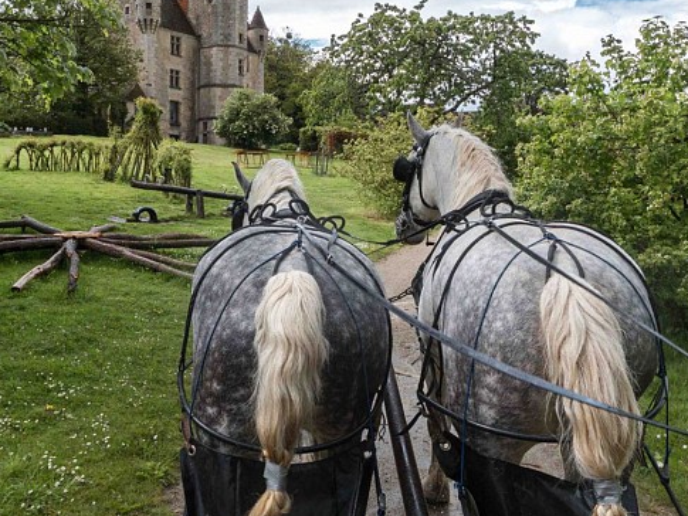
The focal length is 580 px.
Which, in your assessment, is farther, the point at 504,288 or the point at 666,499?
the point at 666,499

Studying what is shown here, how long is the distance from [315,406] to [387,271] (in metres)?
9.39

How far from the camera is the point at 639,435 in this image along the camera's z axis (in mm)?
2527

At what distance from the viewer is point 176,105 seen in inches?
2185

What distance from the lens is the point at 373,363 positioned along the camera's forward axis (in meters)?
2.93

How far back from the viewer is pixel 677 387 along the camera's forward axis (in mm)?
6404

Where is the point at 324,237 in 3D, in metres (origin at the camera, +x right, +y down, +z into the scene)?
(-0.12, -0.12, 3.35)

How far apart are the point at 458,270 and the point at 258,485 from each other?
4.83ft

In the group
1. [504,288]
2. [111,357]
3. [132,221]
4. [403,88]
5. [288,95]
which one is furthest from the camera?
[288,95]

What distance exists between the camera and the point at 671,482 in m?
4.82

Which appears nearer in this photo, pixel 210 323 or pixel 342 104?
pixel 210 323

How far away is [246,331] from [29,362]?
4.59 metres

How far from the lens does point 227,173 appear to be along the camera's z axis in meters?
26.4

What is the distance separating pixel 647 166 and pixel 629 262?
4.43m

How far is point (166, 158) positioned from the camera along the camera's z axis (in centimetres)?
1724

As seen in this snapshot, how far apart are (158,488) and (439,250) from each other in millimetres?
2745

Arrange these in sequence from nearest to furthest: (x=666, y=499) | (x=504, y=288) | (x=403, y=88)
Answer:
(x=504, y=288) → (x=666, y=499) → (x=403, y=88)

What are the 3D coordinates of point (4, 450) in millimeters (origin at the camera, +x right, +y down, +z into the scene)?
(-2707, 1535, 4500)

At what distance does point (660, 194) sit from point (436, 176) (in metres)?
3.61

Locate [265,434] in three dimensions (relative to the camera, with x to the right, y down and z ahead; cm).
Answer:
(-31, 69, 229)

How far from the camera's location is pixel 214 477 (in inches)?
99.7

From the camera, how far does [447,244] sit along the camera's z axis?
11.5ft

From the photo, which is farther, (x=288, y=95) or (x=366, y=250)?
(x=288, y=95)
